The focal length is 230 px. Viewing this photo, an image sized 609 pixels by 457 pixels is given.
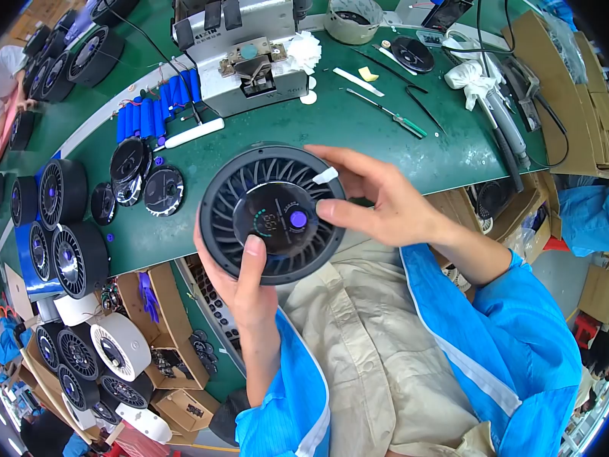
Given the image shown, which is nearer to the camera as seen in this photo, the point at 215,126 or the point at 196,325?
the point at 215,126

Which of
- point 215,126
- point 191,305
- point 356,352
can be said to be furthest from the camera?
point 191,305

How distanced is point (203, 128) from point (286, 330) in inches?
13.09

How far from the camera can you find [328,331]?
31.6 centimetres

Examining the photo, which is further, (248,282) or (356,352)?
(356,352)

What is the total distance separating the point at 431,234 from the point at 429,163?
0.141m

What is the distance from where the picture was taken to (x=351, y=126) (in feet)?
0.969

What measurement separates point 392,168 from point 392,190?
0.84 inches

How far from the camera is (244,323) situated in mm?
233

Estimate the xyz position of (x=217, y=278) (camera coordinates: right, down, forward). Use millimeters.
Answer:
(-95, 54, 238)

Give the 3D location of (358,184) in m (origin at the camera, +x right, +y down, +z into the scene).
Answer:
(0.065, -0.054, 0.273)

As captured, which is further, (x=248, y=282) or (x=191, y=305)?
(x=191, y=305)

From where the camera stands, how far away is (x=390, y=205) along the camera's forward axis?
215mm

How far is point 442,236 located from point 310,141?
8.02 inches

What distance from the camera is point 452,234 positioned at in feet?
0.739

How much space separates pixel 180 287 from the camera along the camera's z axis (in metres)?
0.414

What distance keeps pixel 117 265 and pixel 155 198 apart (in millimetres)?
169

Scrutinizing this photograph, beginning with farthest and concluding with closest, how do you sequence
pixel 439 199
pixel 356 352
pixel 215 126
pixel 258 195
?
1. pixel 439 199
2. pixel 215 126
3. pixel 356 352
4. pixel 258 195

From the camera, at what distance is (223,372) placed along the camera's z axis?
43.8 cm

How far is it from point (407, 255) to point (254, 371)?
1.093 ft

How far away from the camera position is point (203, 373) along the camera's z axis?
16.28 inches

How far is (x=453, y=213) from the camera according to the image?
61.3cm

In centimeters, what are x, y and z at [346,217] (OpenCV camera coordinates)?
(3.8, -1.0, 20.8)
